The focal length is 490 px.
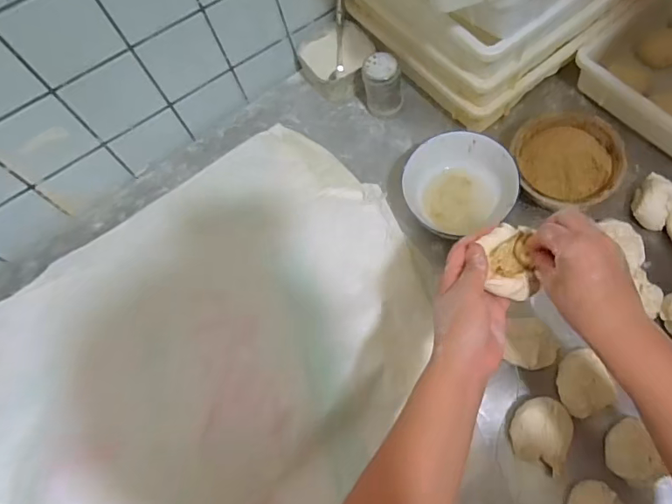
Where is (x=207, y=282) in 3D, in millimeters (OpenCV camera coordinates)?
(-158, 38, 672)

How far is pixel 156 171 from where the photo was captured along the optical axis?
30.90 inches

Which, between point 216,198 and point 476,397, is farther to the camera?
point 216,198

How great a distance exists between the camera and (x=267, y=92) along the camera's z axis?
80.7cm

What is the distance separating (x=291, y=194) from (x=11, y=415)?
412 millimetres

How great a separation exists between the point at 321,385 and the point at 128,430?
206 mm

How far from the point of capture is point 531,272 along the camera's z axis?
427mm

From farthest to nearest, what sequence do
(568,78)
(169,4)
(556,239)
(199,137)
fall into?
(199,137), (568,78), (169,4), (556,239)

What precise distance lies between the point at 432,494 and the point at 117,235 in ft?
1.816

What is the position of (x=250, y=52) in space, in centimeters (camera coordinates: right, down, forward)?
(-11.9, -29.3, 74.2)

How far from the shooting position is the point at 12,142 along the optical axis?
650mm

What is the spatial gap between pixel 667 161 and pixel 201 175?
653 mm

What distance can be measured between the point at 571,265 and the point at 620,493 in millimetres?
303

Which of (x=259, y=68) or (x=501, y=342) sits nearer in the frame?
(x=501, y=342)

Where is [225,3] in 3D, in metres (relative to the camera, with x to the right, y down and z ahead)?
(-0.140, -0.327, 0.667)

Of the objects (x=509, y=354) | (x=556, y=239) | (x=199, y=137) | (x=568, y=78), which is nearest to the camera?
(x=556, y=239)

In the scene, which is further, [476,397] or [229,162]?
[229,162]

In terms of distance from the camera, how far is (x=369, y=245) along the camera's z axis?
2.101 ft

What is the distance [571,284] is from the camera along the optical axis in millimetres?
361

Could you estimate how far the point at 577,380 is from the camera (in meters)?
0.514

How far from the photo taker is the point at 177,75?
705 mm

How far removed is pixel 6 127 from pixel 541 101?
0.688 metres

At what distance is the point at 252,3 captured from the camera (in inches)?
27.03
